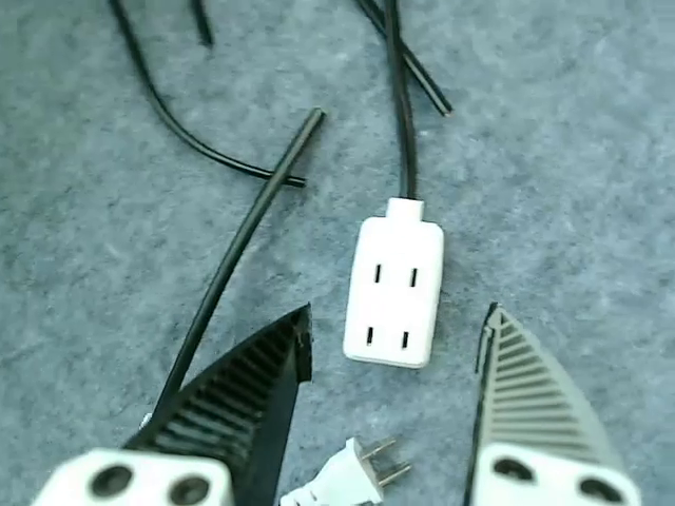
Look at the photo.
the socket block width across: 3 cm
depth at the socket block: 16 cm
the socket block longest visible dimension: 6 cm
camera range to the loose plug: 18 cm
